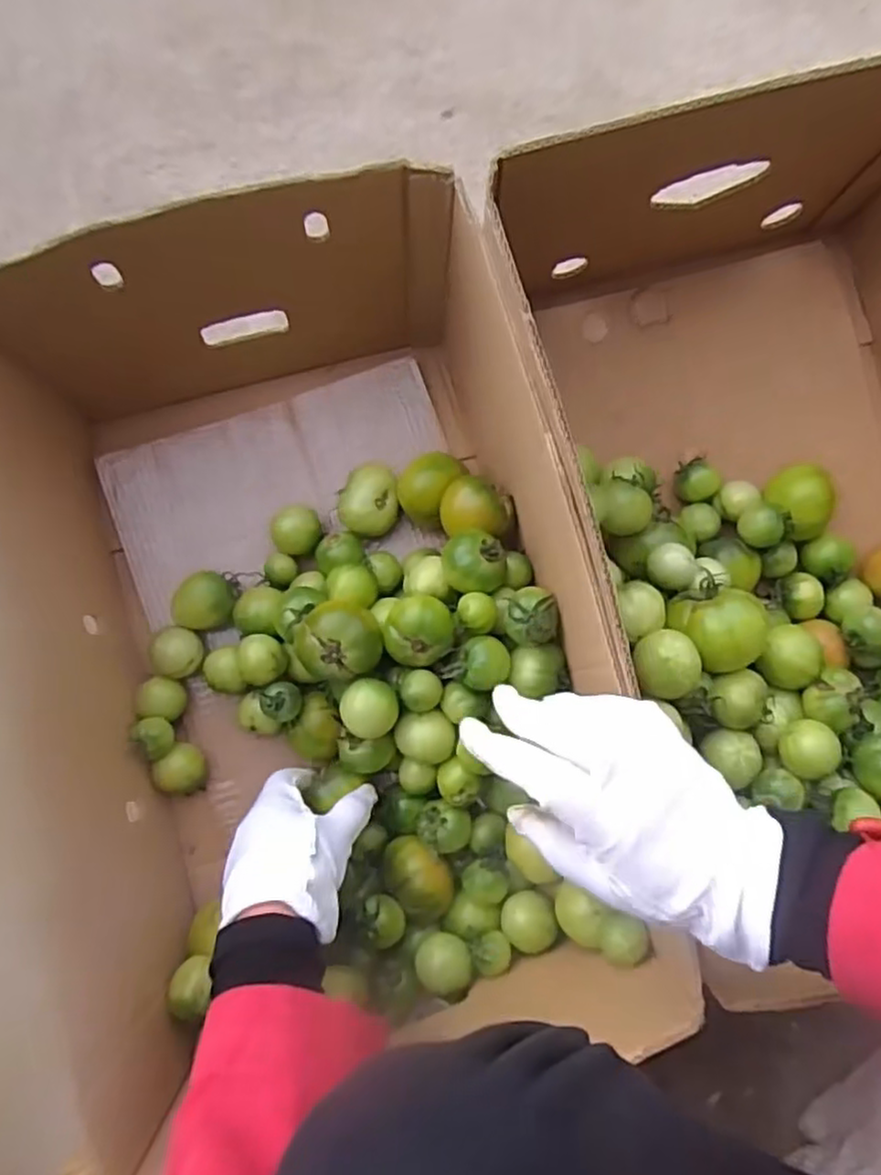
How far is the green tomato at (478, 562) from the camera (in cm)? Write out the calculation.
Endpoints: (441, 562), (506, 562)
Real size ≈ 4.8 cm
Size in pixels = 506 − 441 = 65 px
Focal length ≈ 710 px
Depth = focal length × real size ÷ size in pixels = 710 × 4.8 ÷ 65 = 52.4 cm
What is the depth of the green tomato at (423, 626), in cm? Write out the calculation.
Endpoints: (382, 631), (455, 631)
Real size ≈ 5.3 cm
Size in pixels = 455 − 382 = 73 px
Depth = focal length × real size ÷ size in pixels = 710 × 5.3 ÷ 73 = 51.5 cm
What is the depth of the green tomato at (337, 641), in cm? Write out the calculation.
Endpoints: (292, 641), (382, 641)
Real size ≈ 6.6 cm
Size in pixels = 382 − 292 = 90 px
Depth = focal length × real size ÷ size in pixels = 710 × 6.6 ÷ 90 = 52.1 cm
